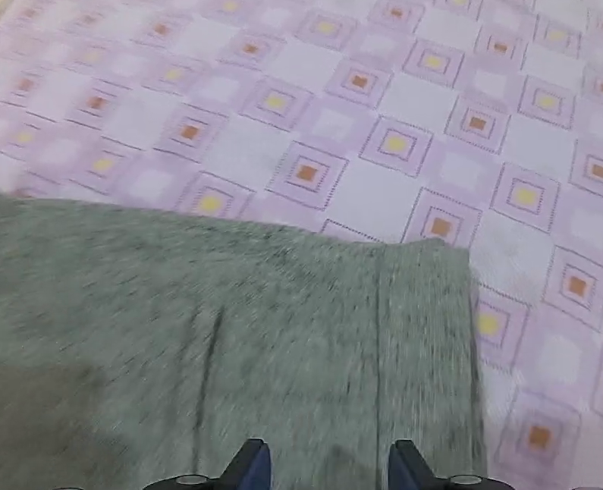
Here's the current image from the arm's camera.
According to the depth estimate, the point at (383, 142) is 31.2 centimeters from the camera.
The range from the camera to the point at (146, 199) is 30.1 centimeters.
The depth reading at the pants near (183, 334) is 21.9 centimeters.
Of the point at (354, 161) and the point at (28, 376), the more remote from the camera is the point at (354, 161).
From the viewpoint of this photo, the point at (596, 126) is 31.2 centimeters away.
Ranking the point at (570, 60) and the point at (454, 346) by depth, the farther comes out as the point at (570, 60).
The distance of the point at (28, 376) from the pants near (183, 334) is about 7.6 centimeters.
